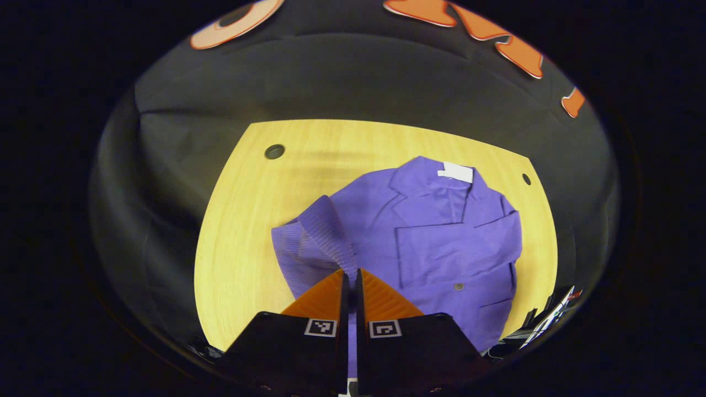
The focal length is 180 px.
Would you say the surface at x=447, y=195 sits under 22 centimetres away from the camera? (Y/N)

N.

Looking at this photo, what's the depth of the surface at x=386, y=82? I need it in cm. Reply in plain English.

The camera is separated from the surface at x=386, y=82 by 30.7 centimetres.

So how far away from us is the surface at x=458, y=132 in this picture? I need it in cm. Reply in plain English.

Along the camera's viewing axis, the surface at x=458, y=132 is 45.7 centimetres out.

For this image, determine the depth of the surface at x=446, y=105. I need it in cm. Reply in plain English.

The surface at x=446, y=105 appears at a camera distance of 34.5 centimetres.

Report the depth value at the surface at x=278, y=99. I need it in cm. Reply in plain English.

From the viewpoint of this photo, the surface at x=278, y=99 is 37.8 centimetres away.

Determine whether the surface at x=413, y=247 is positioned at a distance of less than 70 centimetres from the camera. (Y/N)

Y.

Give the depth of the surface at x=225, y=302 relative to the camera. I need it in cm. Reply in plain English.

The estimated depth of the surface at x=225, y=302 from the camera is 24.3 centimetres.

